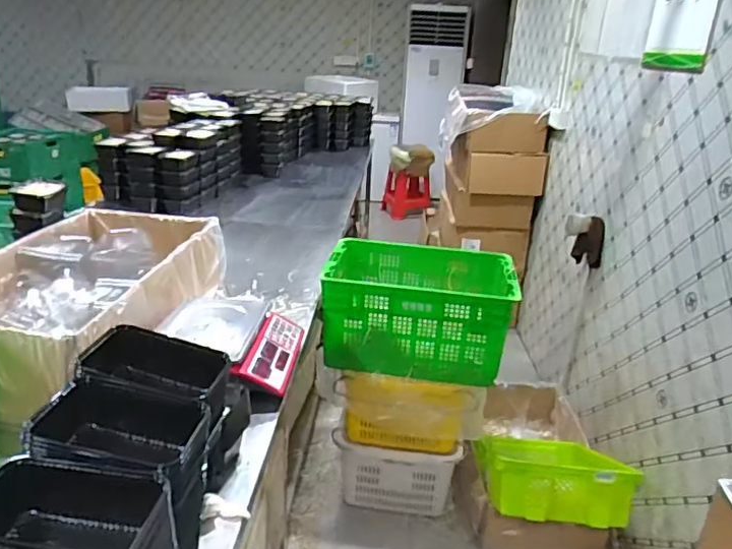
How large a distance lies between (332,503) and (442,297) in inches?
38.90

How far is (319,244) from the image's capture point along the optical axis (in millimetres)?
2296

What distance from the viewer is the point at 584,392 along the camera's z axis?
2.653m

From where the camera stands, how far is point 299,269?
2.048 metres

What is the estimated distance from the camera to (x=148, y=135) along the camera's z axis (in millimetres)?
2740

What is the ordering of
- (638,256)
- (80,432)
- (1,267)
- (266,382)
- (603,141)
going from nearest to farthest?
(80,432)
(266,382)
(1,267)
(638,256)
(603,141)

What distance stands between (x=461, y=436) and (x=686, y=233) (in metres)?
0.977

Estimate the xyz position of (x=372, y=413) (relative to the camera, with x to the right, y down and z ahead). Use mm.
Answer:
(22, 477, 1983)

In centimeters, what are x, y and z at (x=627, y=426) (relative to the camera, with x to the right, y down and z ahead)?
(102.3, 59.5, 225.5)

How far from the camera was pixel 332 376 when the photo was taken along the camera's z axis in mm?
1934

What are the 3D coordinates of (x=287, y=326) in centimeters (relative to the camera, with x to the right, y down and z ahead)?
(-20.3, 13.5, 149.1)

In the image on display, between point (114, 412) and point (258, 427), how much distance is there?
43.9cm

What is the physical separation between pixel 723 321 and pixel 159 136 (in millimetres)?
2340

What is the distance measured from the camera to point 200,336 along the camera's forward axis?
4.200 feet

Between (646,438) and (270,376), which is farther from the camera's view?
(646,438)

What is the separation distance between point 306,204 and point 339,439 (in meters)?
1.240

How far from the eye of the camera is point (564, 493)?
1.893 meters

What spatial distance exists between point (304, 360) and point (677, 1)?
169.5 cm

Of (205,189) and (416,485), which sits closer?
(416,485)

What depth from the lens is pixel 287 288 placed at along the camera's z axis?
1880mm

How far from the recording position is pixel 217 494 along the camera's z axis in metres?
0.964

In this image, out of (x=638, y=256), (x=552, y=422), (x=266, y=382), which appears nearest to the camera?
(x=266, y=382)

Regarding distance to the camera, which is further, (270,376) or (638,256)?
(638,256)
